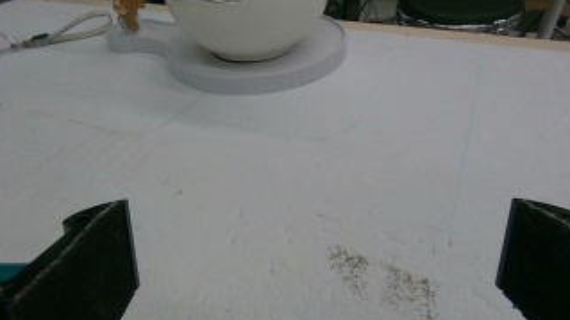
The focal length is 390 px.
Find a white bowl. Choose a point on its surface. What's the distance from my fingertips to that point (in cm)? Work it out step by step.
Where the fingertips would meet: pixel (305, 222), depth ≈ 11.2 cm
White bowl: pixel (247, 22), depth ≈ 28.1 cm
Forward = object depth - fingertip depth = 28.1 - 11.2 = 16.9 cm
Right of the fingertips ≈ -2.9 cm
Down from the fingertips ≈ -13.5 cm
Distance = √(forward² + right² + down²) = √(16.9² + (-2.9)² + (-13.5)²) = 21.8 cm
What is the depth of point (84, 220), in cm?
7.7
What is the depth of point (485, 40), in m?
0.36
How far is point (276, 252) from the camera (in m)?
0.19
